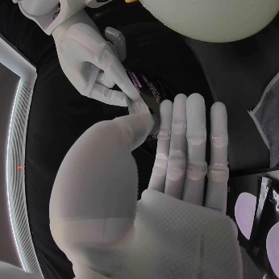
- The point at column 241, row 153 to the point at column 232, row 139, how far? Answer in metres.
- 0.034 m
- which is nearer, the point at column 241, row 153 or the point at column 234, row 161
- the point at column 241, row 153
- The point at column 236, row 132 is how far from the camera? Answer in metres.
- 0.175 m
